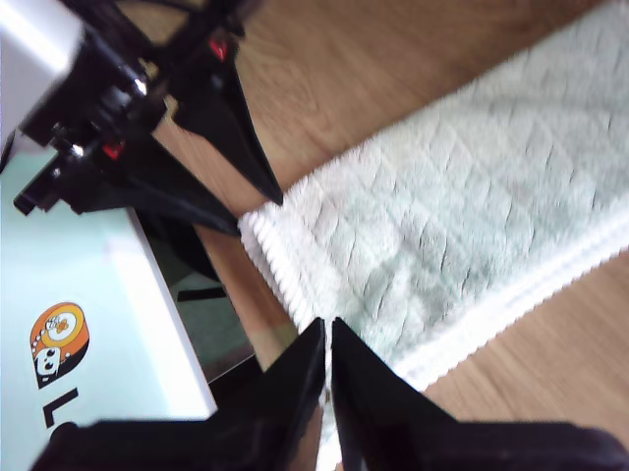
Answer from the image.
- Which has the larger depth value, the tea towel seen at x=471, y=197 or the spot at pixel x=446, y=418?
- It would be the tea towel seen at x=471, y=197.
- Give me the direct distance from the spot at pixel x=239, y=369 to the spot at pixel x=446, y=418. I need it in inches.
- It comes to 6.9 in.
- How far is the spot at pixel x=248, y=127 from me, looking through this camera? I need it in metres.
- Close to 0.238 m.
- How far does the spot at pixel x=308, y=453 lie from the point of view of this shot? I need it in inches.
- About 3.8 in from the camera.
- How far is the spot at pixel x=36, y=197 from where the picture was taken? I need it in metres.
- Roughly 0.228 m from the viewpoint.
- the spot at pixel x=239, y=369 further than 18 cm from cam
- Yes
